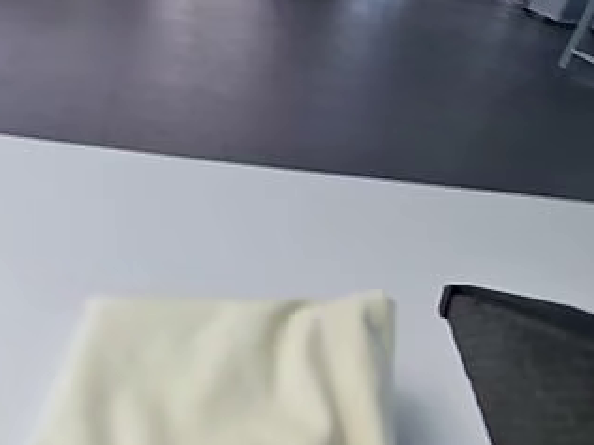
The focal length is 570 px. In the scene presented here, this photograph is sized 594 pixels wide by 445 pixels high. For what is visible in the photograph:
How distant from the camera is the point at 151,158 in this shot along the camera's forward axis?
0.428 metres

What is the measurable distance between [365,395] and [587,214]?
35.9 cm

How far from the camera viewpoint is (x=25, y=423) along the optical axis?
0.203m

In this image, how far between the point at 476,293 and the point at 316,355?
0.168 metres

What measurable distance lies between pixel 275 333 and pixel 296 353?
0.054 feet

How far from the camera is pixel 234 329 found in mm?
273

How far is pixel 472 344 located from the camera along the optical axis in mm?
97

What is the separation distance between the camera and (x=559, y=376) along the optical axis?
7.8 cm

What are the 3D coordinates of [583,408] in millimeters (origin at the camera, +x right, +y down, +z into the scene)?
(32, 22, 73)

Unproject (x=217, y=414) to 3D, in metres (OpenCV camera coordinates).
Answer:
(-0.032, 0.080, 0.231)

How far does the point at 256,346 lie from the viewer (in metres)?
0.263

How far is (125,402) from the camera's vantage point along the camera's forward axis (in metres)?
0.225

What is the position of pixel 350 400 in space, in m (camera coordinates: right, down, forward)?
(0.022, 0.074, 0.242)

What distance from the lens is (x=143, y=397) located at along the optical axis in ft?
0.758

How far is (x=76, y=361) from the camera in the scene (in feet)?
0.775
